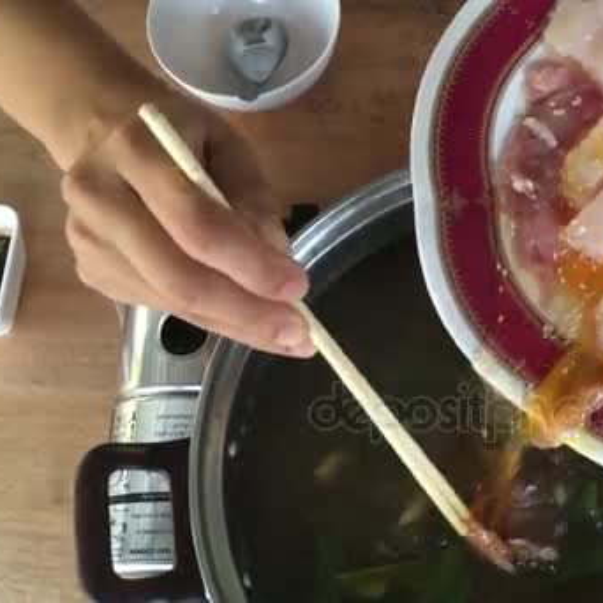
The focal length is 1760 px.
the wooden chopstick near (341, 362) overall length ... 21.5 centimetres.
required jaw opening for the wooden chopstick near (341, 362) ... 0.7 centimetres.
